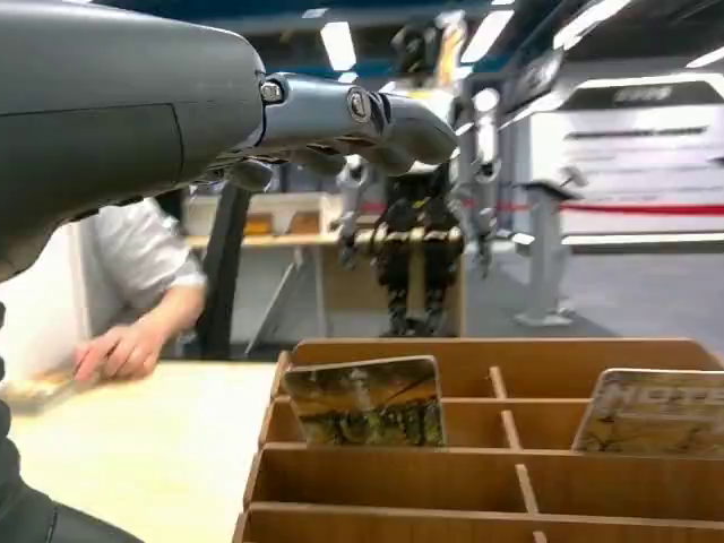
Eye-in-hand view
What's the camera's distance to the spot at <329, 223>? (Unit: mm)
2736

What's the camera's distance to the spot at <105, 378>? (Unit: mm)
533

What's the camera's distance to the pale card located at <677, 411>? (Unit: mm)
155

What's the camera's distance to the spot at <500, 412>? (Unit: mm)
190

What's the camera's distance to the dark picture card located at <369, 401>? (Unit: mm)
165

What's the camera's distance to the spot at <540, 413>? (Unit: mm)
189

